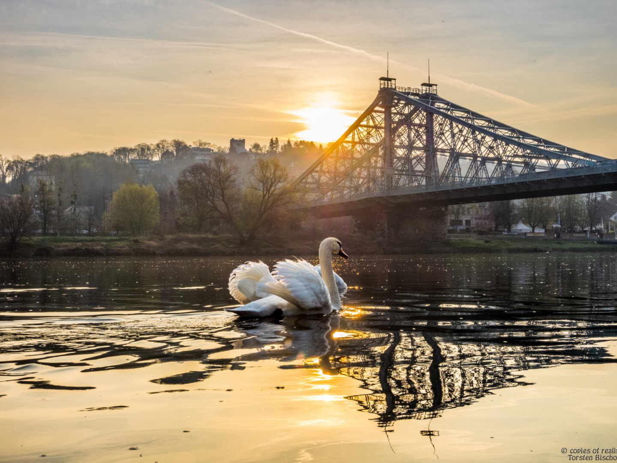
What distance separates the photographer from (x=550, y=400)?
4723 millimetres

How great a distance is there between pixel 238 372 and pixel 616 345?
4.58 meters

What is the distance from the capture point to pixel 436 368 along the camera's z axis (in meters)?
5.86

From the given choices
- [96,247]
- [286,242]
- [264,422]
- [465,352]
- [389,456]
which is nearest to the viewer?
[389,456]

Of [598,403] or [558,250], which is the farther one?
[558,250]

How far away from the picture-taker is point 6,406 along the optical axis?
466cm

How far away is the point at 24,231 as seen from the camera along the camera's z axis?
4859 centimetres

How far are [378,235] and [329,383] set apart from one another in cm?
6385

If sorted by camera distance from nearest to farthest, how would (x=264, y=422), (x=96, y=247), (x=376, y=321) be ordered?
1. (x=264, y=422)
2. (x=376, y=321)
3. (x=96, y=247)

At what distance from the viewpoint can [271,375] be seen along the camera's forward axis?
5.70m

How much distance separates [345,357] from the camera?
21.3 feet

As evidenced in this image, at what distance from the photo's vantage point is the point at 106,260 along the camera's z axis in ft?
137

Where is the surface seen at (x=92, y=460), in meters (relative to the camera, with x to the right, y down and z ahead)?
(-1.27, 1.34, 3.57)

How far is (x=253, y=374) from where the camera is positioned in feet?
19.0

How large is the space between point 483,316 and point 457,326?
4.82ft

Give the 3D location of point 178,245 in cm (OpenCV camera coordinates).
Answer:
(-1151, 123, 5391)

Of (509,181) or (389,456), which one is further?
(509,181)

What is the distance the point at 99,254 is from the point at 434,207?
38491 mm

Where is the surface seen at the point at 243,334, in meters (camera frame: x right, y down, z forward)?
(-0.90, 1.42, 8.42)

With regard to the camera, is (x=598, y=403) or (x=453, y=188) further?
(x=453, y=188)

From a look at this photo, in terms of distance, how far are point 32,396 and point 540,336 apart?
611cm

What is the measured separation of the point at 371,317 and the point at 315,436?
6.33m

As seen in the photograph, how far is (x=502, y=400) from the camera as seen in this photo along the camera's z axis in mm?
4715
